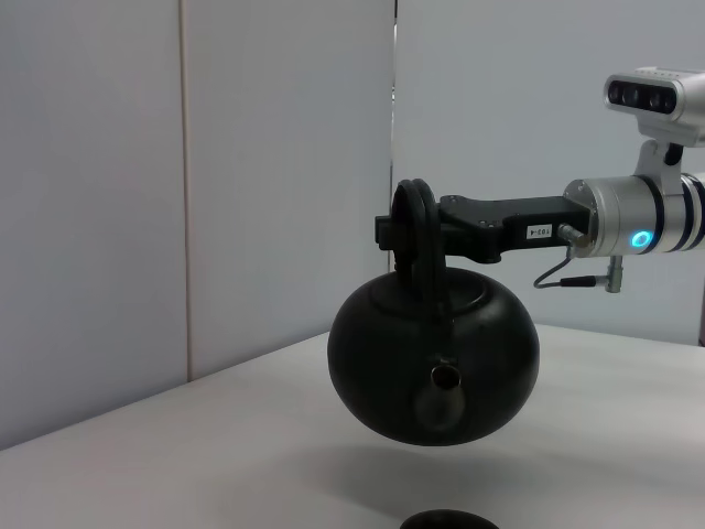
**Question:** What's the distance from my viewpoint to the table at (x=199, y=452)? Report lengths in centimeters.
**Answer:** Around 47.9 centimeters

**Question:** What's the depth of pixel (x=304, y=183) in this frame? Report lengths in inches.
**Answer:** Around 30.2 inches

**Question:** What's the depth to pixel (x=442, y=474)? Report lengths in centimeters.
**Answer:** Around 44.7 centimeters

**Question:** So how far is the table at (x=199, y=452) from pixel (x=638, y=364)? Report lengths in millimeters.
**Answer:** Around 467 millimeters

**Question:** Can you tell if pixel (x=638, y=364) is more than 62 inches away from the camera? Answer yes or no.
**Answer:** No

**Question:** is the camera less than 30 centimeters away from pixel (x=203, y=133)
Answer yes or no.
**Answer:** No

